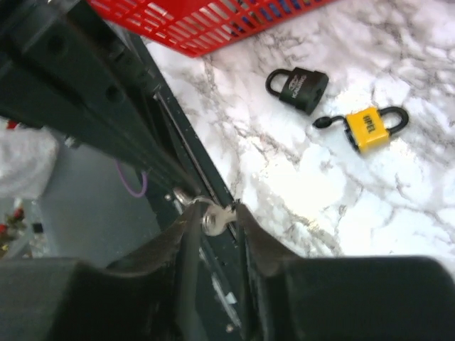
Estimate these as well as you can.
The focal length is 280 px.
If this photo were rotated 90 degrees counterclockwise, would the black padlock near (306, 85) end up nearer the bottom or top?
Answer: top
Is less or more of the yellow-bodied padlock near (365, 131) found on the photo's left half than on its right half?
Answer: less
